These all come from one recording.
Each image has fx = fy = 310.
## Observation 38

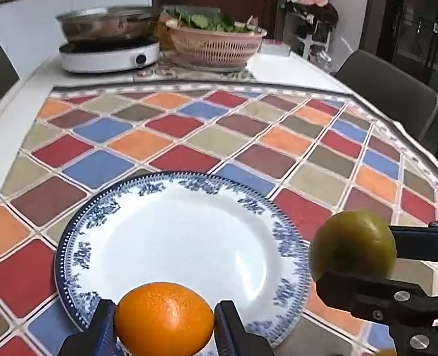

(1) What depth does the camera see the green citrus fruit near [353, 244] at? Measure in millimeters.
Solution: 136
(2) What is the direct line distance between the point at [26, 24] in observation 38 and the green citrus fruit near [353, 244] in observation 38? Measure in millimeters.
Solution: 1976
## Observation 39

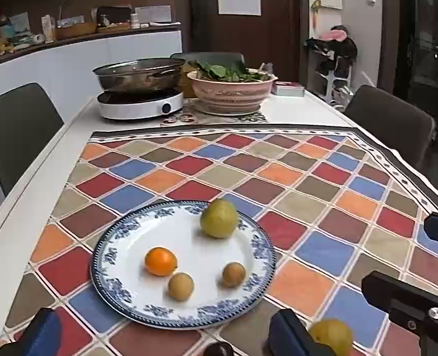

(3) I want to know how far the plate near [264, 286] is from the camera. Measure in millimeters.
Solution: 315
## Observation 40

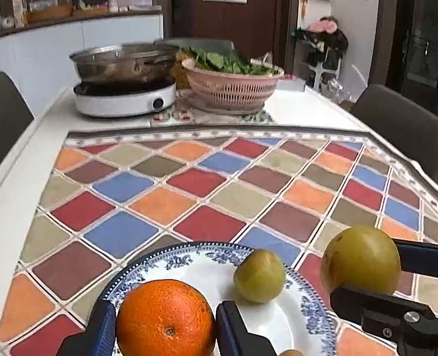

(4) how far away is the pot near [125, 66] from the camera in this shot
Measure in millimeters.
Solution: 615
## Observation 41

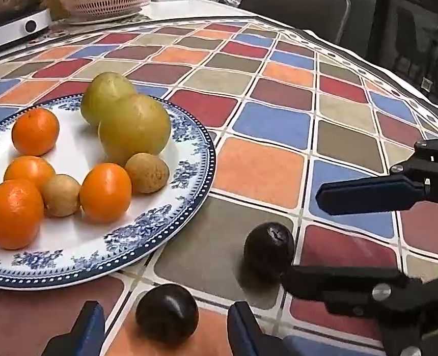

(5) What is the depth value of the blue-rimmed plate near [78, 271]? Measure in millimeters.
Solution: 136
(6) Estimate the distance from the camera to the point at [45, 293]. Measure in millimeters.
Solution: 137
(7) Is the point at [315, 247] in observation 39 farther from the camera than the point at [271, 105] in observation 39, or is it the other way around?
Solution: point at [271, 105] in observation 39
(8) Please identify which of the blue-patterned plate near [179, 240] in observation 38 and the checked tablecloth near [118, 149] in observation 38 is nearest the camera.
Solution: blue-patterned plate
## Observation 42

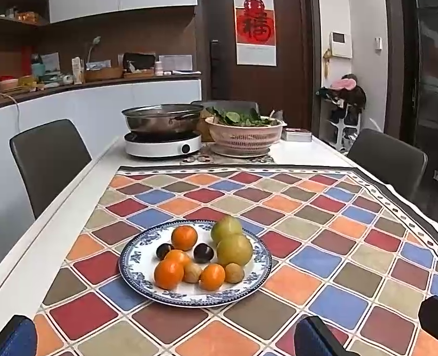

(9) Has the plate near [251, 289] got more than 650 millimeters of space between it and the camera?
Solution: no
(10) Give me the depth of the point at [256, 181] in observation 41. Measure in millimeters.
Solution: 219
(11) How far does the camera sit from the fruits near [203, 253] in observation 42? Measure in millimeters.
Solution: 434
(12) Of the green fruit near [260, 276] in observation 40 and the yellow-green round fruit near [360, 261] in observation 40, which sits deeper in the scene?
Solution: green fruit
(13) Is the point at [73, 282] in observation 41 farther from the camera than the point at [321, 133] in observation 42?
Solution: no
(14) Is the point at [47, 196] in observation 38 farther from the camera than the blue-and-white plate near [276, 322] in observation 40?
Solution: yes
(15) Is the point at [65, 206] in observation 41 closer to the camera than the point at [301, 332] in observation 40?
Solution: yes
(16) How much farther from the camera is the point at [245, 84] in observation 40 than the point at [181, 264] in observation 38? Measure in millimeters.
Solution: 402
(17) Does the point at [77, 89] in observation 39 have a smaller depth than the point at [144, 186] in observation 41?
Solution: no
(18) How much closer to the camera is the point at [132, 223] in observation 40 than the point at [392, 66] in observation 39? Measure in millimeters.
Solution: 1329
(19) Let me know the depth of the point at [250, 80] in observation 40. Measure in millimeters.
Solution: 649
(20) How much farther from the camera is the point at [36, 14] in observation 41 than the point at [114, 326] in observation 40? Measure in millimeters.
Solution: 438
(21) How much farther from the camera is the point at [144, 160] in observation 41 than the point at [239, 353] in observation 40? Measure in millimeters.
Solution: 108
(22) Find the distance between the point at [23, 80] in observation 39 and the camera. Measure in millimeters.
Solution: 1374
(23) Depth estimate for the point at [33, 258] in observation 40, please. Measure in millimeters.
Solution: 298
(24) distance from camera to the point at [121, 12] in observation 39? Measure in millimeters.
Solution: 1861
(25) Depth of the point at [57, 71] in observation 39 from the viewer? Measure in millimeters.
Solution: 1753
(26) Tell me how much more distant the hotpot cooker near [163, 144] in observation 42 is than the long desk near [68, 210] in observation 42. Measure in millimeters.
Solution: 301
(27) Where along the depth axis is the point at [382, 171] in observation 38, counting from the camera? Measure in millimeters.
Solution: 451
